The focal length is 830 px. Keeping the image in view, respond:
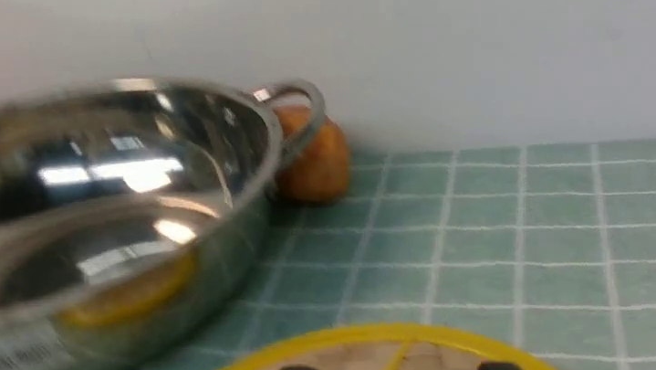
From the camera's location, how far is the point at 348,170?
0.560 m

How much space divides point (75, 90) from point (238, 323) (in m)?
0.224

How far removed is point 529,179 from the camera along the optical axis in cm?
55.8

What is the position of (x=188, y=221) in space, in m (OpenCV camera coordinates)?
(-0.096, 0.025, 0.573)

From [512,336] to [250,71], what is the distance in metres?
0.297

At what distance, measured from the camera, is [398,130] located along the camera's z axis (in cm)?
61.6

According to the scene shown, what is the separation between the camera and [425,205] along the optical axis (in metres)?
0.551

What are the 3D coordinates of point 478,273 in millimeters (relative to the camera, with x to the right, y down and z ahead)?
(86, 51, 469)

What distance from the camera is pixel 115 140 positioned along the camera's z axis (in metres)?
0.598

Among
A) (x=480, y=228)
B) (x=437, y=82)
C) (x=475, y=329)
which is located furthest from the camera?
(x=437, y=82)

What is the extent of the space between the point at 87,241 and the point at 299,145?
0.173 meters

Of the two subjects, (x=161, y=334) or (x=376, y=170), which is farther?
(x=376, y=170)

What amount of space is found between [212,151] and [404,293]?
0.183m

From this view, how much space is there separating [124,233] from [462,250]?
23.7 centimetres

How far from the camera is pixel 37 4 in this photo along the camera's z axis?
615 millimetres

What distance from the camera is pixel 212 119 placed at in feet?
1.863

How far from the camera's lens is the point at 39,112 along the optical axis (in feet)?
1.935

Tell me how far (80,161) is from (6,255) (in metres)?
0.082

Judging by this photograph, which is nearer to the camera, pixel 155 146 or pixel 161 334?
pixel 161 334

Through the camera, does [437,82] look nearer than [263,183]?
No

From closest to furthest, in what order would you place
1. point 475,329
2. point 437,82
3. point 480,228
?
point 475,329 < point 480,228 < point 437,82

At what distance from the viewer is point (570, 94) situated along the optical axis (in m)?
0.575

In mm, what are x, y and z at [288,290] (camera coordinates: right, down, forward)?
(-23, 62, 490)
